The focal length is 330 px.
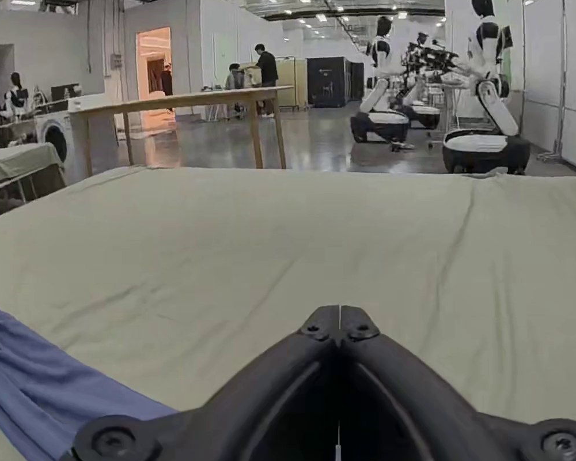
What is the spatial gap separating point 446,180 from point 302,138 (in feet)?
12.793

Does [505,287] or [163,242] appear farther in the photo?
[163,242]

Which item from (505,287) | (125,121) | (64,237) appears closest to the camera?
(505,287)

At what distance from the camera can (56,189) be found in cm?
194.0

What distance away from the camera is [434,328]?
39.2 cm

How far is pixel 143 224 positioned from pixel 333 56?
7864 mm

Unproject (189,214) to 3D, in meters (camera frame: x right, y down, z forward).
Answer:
(-0.261, -0.036, 0.843)

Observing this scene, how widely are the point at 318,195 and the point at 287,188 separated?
0.403 ft

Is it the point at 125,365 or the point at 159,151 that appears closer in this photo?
the point at 125,365

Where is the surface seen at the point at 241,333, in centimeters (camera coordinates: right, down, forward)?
(-6.5, 13.9, 43.1)

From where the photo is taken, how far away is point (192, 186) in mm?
1065

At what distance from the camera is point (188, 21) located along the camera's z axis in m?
6.076

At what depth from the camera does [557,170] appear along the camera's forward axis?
219.6cm

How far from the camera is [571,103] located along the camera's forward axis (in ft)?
6.743

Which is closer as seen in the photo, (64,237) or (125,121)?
(64,237)

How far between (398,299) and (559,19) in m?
3.537

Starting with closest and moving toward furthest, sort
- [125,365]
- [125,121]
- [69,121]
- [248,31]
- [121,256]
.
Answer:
[125,365]
[121,256]
[69,121]
[125,121]
[248,31]

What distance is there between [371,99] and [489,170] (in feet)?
6.376

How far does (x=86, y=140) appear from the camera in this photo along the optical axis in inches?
95.09

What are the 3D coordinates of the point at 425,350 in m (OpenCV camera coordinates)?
(0.160, 0.152, 0.362)

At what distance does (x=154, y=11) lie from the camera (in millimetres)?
6148

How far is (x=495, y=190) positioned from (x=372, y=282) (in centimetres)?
59.7

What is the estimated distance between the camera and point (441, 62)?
6.542 feet
